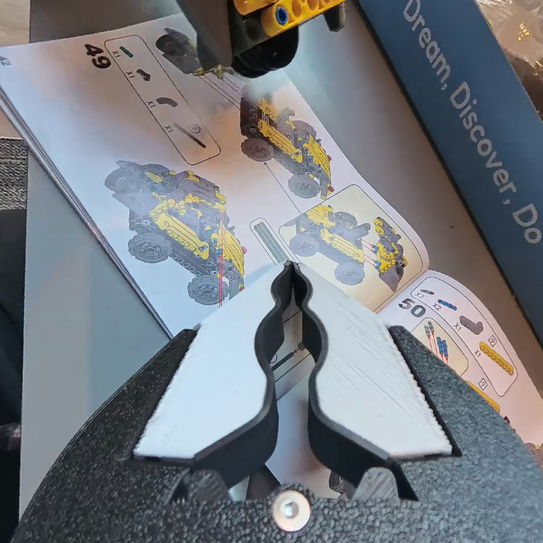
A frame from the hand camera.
Would you say point (122,295) is behind the open instruction booklet at (172,144), depth-wise, from the camera's view? (yes/no)
=> No
Checking: how far is point (288,152) from my camera right now? Reply in plain English.
=> Measured from the camera, point (288,152) is 17.7 cm away.
Camera-to-point (326,149) range? Reply in plain English.
=> Point (326,149) has a depth from the camera of 18.5 cm.
how far past point (347,515) is point (450,380), depth-wise
Reply in plain English.
=> The camera's distance to point (450,380) is greater than its distance to point (347,515) by 2.8 cm.
Estimate the distance between the camera and point (301,248). Reply in plain English.
=> Relative to the camera, point (301,248) sits at a depth of 16.0 cm.
Depth to point (399,412), please. Reply in plain English.
=> Seen from the camera, point (399,412) lies at a depth of 6.8 cm.
I need the actual distance from point (399,412) to point (288,152), not the on-screen one. Reply in plain English.
=> The estimated distance from point (288,152) to point (399,412) is 14.4 cm.
